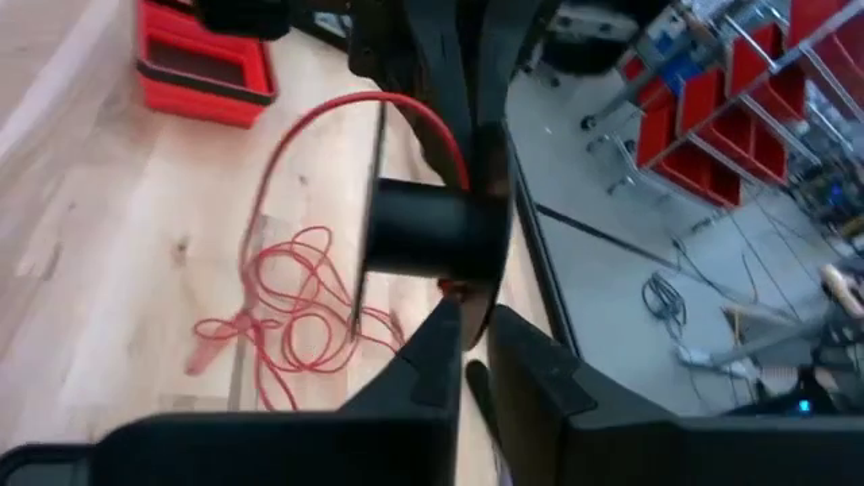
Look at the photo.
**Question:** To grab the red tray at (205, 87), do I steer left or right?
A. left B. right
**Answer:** A

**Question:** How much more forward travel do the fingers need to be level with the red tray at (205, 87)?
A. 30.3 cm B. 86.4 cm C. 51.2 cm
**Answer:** A

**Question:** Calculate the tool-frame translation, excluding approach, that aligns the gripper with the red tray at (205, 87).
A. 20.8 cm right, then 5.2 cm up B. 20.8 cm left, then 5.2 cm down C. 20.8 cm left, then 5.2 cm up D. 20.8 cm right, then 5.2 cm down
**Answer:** C

